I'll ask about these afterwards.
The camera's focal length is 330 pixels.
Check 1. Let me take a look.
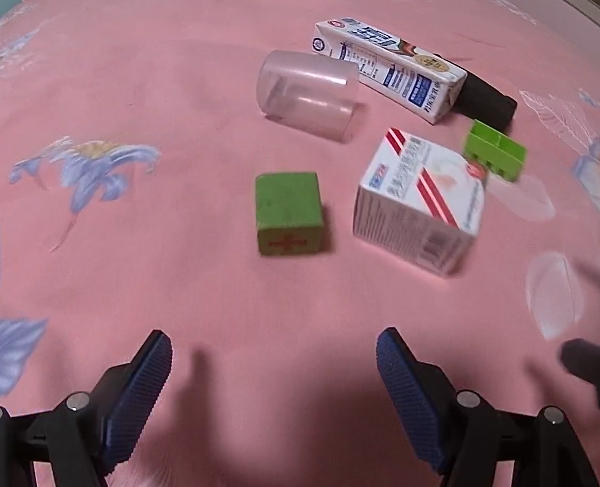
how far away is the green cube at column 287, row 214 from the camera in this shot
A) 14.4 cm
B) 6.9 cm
A
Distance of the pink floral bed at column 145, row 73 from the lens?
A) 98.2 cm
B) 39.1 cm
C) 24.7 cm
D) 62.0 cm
C
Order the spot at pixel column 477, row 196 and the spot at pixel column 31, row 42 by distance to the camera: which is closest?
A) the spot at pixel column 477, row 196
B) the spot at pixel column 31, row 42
A
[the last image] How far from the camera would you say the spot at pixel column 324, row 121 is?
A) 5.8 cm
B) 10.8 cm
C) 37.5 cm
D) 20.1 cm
D
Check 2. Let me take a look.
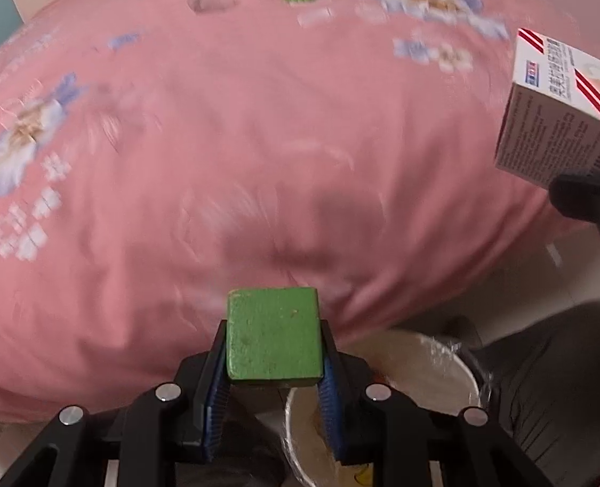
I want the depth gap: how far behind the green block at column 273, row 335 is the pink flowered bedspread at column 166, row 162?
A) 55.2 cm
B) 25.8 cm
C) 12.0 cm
C
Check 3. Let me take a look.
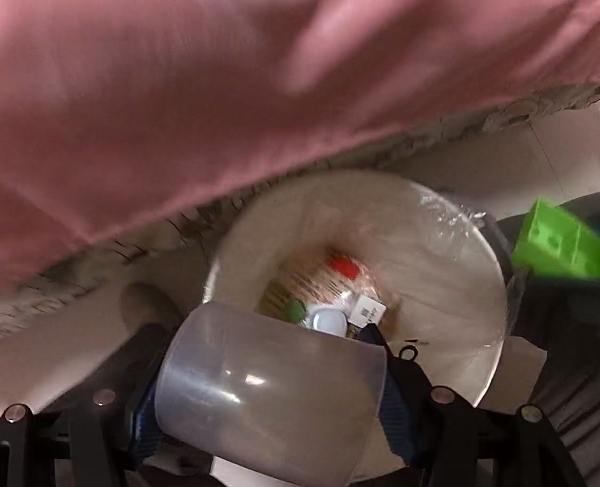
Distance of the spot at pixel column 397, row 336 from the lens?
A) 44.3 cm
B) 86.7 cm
A
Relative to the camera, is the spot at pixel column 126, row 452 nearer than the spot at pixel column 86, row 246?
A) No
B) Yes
B
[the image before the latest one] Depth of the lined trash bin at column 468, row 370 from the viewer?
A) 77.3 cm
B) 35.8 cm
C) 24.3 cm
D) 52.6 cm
B
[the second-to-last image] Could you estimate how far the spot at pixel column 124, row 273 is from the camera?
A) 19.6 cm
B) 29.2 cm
A
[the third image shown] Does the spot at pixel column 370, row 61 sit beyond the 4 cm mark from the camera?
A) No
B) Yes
B
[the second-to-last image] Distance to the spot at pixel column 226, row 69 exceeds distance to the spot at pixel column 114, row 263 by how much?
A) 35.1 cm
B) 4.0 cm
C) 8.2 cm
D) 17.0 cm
C
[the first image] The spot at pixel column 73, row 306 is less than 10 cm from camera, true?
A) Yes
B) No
B
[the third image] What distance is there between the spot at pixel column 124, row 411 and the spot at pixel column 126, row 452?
1.2 cm.
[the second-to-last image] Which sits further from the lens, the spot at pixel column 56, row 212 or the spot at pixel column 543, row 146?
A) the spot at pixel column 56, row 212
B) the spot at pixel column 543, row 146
A
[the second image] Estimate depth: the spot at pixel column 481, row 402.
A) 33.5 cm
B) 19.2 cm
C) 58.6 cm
A
